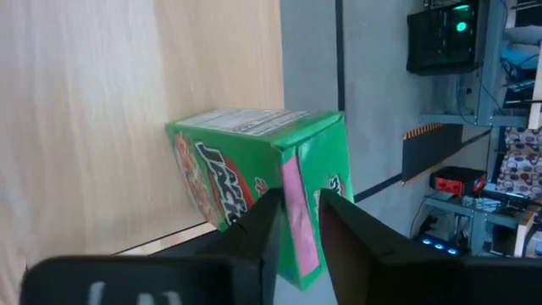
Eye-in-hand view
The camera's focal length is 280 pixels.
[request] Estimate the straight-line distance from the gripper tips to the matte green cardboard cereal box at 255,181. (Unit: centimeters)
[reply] 2.5 centimeters
